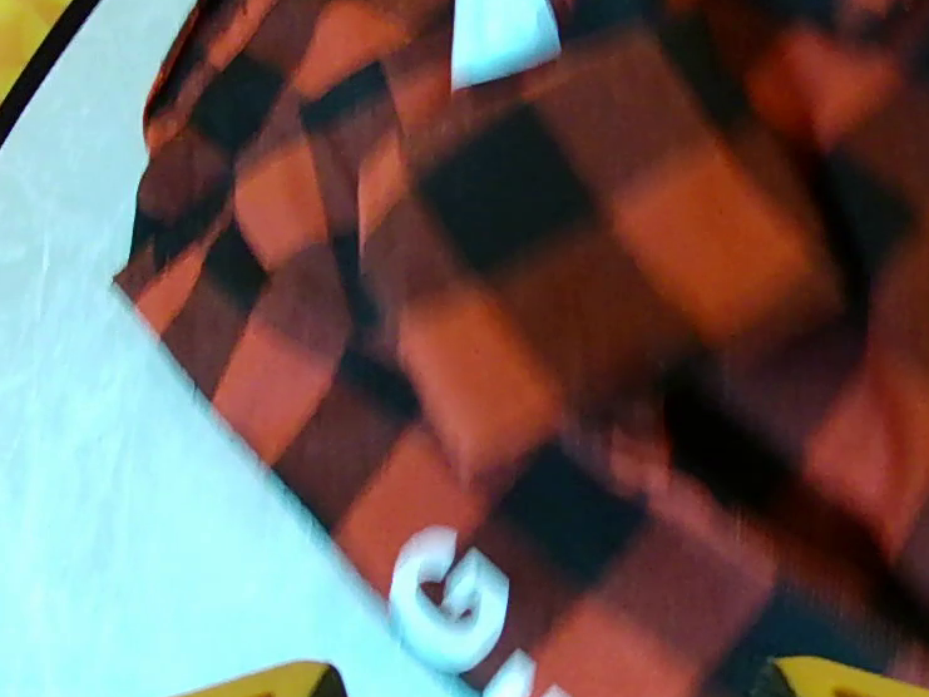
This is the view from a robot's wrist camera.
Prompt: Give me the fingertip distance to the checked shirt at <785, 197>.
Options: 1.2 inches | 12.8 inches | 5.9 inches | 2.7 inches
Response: 5.9 inches

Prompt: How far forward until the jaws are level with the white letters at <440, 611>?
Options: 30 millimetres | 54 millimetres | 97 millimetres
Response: 97 millimetres

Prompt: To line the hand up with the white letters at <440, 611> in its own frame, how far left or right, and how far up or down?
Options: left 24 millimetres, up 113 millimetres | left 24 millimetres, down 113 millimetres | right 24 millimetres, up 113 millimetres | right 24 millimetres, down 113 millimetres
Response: left 24 millimetres, down 113 millimetres

